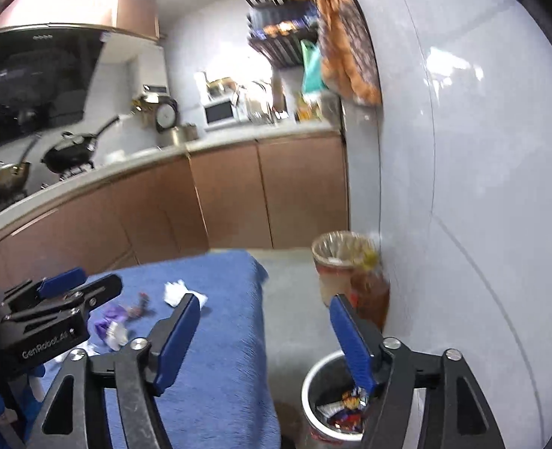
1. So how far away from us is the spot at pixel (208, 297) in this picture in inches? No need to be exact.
Roughly 18 in.
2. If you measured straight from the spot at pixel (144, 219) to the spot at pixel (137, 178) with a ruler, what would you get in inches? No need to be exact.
Roughly 8 in.
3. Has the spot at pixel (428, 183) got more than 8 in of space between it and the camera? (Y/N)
Y.
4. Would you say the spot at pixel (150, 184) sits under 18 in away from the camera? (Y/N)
N.
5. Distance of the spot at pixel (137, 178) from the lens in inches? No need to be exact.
Roughly 36 in.
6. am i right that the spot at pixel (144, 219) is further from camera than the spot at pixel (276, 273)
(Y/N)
N.
